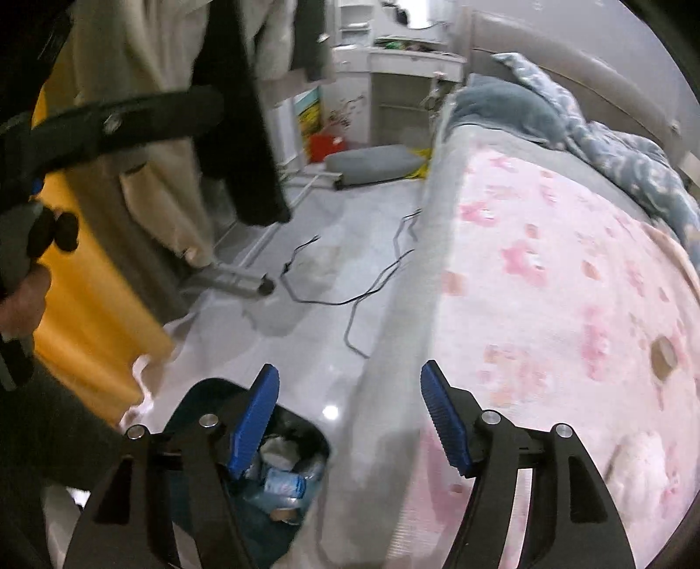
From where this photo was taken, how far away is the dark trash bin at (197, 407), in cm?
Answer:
31.3 centimeters
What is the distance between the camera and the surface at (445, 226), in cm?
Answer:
29.9 centimeters
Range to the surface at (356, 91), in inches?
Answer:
45.1 inches
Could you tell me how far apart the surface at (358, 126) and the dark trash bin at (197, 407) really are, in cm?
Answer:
152.0 centimeters
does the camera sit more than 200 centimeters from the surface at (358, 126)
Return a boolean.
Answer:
false
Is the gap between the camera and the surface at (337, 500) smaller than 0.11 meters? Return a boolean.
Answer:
false
